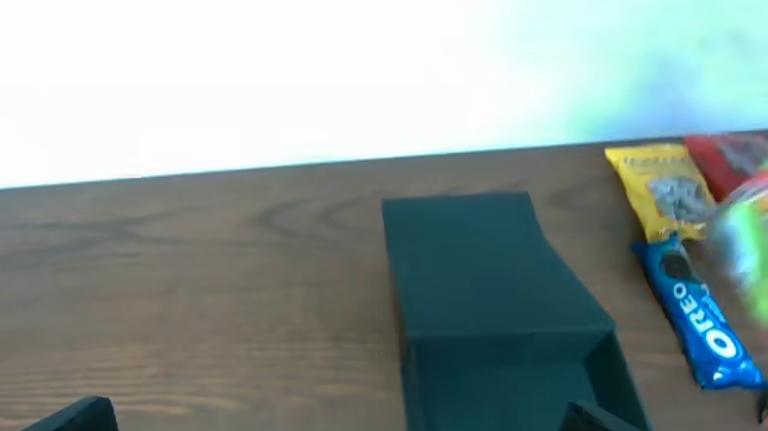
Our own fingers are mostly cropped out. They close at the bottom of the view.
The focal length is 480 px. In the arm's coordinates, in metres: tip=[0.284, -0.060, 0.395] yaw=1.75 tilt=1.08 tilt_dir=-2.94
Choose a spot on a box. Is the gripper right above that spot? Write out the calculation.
Box: pixel (511, 352)
Spot straight below the gripper: below the image
Error right in the image ≈ 0.171 m
Error up in the image ≈ 0.175 m
Image right, in the arm's axes = (cos(yaw), sin(yaw)) = (cos(1.75), sin(1.75)) = (-0.178, 0.984)
Image up, in the arm's axes = (-sin(yaw), cos(yaw)) = (-0.984, -0.178)
Move = error right · image right + error up · image up = 0.171 · (-0.178, 0.984) + 0.175 · (-0.984, -0.178) = (-0.203, 0.137) m
New position = tip + move = (0.284, -0.060) + (-0.203, 0.137) = (0.081, 0.077) m
Length of the move = √((-0.203)² + 0.137²) = 0.245 m
Lined up (within 0.02 m)? 0.245 ≥ 0.02, so no
